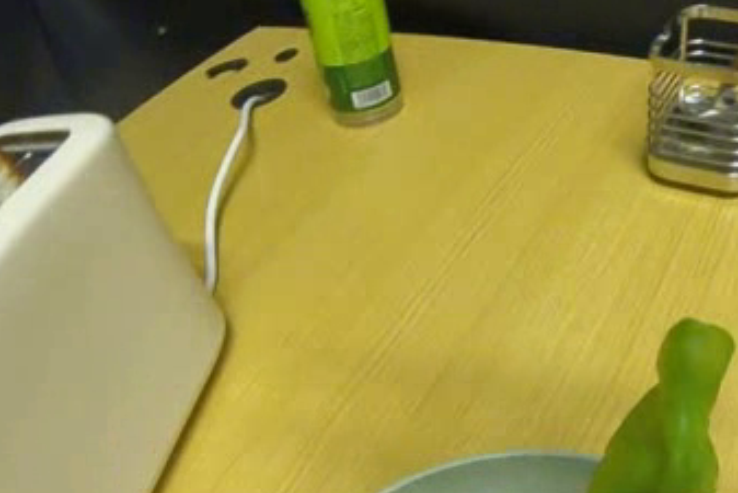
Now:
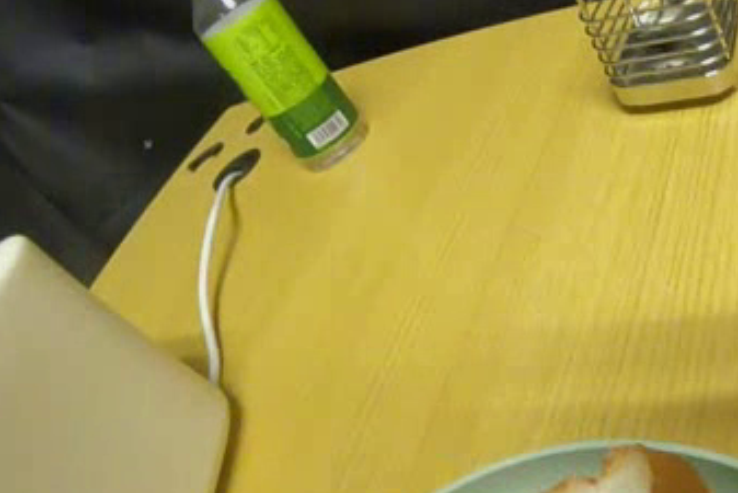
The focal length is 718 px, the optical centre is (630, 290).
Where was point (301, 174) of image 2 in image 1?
[329, 124]
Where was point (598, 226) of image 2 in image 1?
[606, 274]
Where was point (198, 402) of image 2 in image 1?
[203, 317]
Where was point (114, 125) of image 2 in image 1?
[137, 2]
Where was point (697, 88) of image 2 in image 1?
[718, 181]
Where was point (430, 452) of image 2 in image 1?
[418, 426]
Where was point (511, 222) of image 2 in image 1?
[528, 245]
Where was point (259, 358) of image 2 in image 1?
[257, 286]
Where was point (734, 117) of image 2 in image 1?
out of view
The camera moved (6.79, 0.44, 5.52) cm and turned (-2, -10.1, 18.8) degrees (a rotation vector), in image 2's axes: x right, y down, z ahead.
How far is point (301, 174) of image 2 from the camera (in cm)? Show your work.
In image 1: (329, 124)
Lens distortion: too large to triangulate
Depth ≈ 52.4 cm
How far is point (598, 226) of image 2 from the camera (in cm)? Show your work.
In image 1: (606, 274)
Lens distortion: too large to triangulate
Depth ≈ 35.3 cm
